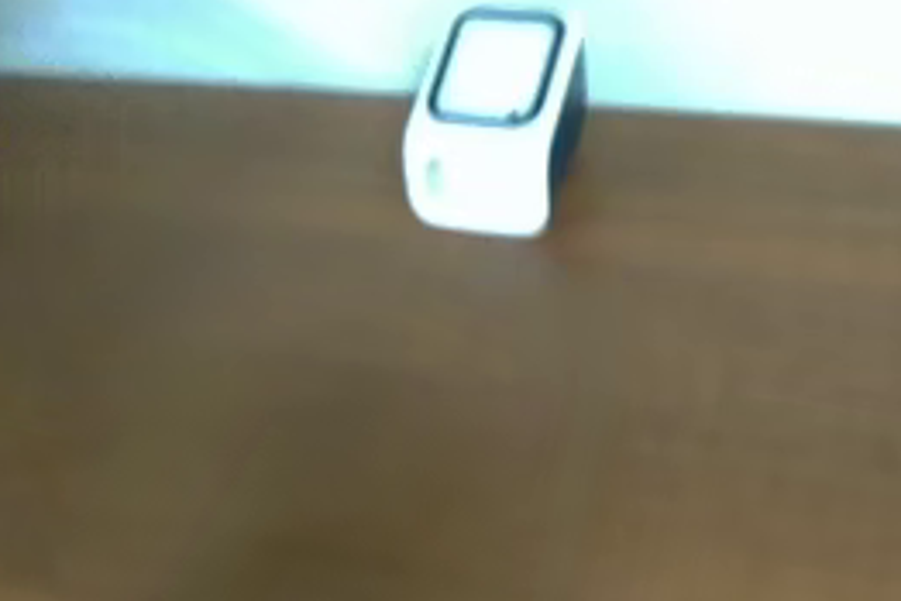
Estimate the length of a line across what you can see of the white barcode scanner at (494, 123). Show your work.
Physical size ≈ 13.6 cm
Edges: (473, 230), (517, 11)
Size in the image = √((517 - 473)² + (230 - 11)²) = 223 px
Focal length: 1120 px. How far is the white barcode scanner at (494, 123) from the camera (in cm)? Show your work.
Distance from the camera = focal length · physical size / size in the image = 1120 · 13.6 / 223 = 68.3 cm
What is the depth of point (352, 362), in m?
0.626
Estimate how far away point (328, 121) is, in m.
0.796
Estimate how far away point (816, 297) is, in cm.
61.0
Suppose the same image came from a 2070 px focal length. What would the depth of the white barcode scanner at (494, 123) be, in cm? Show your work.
Distance from the camera = focal length · physical size / size in the image = 2070 · 13.6 / 223 = 126.2 cm
